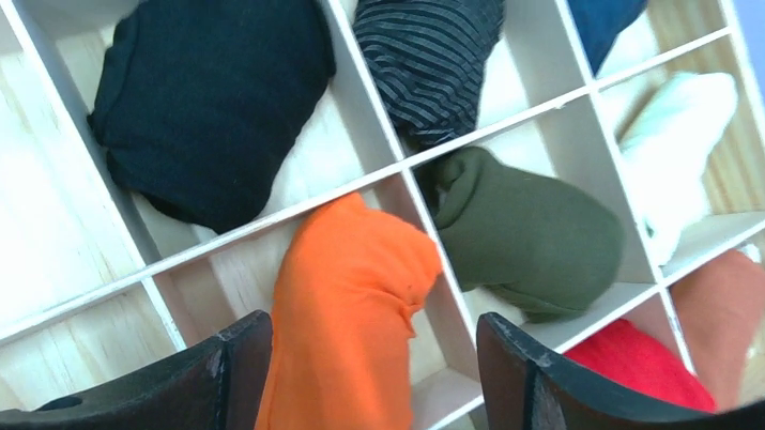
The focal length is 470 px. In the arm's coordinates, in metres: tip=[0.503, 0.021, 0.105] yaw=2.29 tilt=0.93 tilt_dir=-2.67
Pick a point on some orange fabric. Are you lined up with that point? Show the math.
Orange fabric: pixel (361, 267)
Going straight down, the gripper lands at: (353, 310)
Error right in the image ≈ 0.003 m
Error up in the image ≈ 0.016 m
Image right, in the arm's axes = (cos(yaw), sin(yaw)) = (cos(2.29), sin(2.29)) = (-0.659, 0.752)
Image up, in the arm's axes = (-sin(yaw), cos(yaw)) = (-0.752, -0.659)
Move = error right × image right + error up × image up = 0.003 × (-0.659, 0.752) + 0.016 × (-0.752, -0.659) = (-0.014, -0.008) m
Target = tip + move = (0.503, 0.021) + (-0.014, -0.008) = (0.489, 0.013) m
Distance to move = √((-0.014)² + (-0.008)²) = 0.016 m
Lined up (within 0.02 m)? 0.016 < 0.02, so yes
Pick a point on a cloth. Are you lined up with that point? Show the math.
Cloth: pixel (218, 64)
Going straight down, the gripper lands at: (353, 310)
Error right in the image ≈ -0.048 m
Error up in the image ≈ 0.091 m
Image right, in the arm's axes = (cos(yaw), sin(yaw)) = (cos(2.29), sin(2.29)) = (-0.659, 0.752)
Image up, in the arm's axes = (-sin(yaw), cos(yaw)) = (-0.752, -0.659)
Move = error right × image right + error up × image up = -0.048 × (-0.659, 0.752) + 0.091 × (-0.752, -0.659) = (-0.037, -0.096) m
Target = tip + move = (0.503, 0.021) + (-0.037, -0.096) = (0.466, -0.075) m
Distance to move = √((-0.037)² + (-0.096)²) = 0.103 m
Lined up (within 0.02 m)? 0.103 ≥ 0.02, so no
